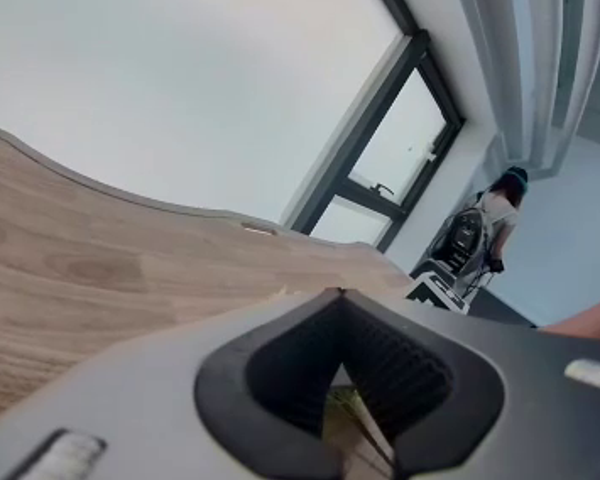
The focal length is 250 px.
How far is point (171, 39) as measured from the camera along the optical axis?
0.579m

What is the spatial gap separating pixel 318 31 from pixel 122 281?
3.250 ft

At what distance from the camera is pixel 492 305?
1731 mm

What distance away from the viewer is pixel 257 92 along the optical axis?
32.25 inches

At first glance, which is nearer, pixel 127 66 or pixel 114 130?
pixel 127 66

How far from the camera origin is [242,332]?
8.4 centimetres

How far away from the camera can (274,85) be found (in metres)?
0.829

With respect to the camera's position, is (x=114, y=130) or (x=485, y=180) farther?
(x=485, y=180)

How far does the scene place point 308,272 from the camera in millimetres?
646

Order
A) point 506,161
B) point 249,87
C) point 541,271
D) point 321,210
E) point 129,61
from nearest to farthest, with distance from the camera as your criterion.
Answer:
point 129,61, point 249,87, point 321,210, point 541,271, point 506,161

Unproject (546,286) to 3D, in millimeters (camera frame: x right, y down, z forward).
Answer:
(2132, 566, 1717)

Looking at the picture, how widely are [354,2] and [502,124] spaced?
63.00 inches

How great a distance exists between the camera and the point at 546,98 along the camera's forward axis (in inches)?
36.21

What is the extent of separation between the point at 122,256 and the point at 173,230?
0.445 feet

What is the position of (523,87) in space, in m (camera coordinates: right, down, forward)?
(1.351, -0.852, 0.994)

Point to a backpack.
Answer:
[463, 235]

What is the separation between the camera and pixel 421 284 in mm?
266

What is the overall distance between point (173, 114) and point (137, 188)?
0.961 feet
